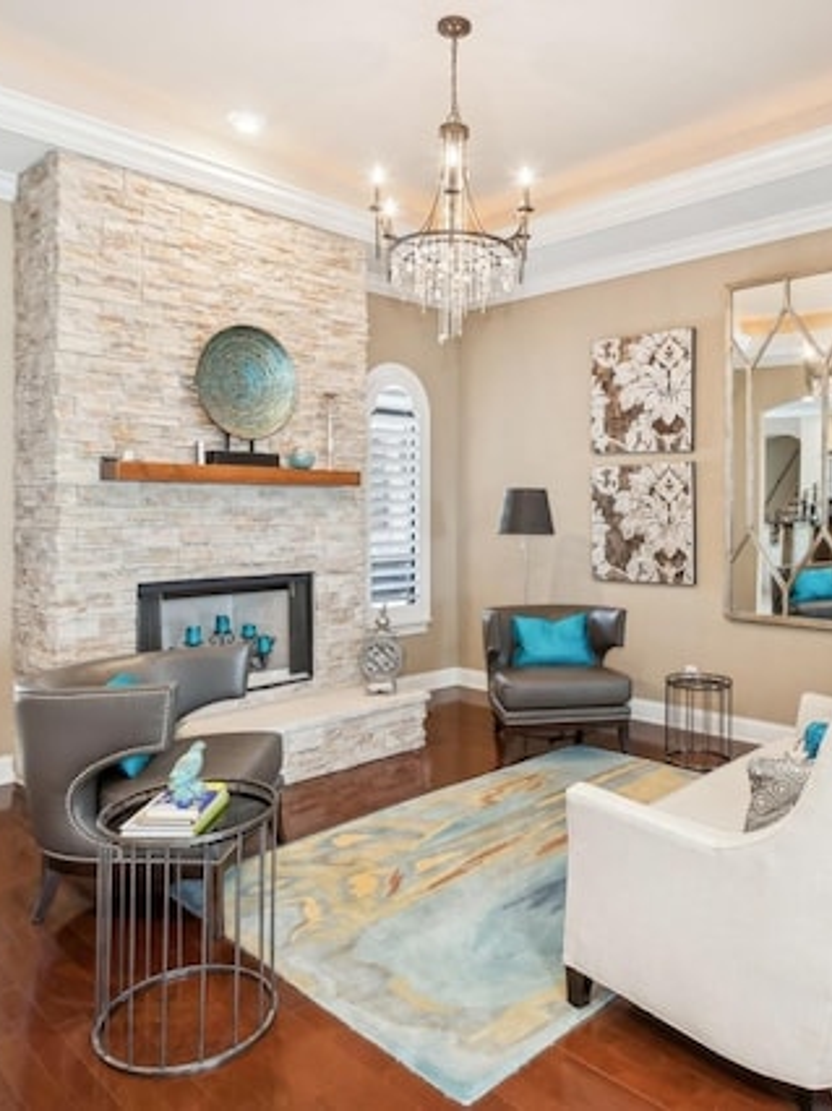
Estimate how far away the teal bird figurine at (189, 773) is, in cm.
244.7
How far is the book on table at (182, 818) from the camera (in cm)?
238.0
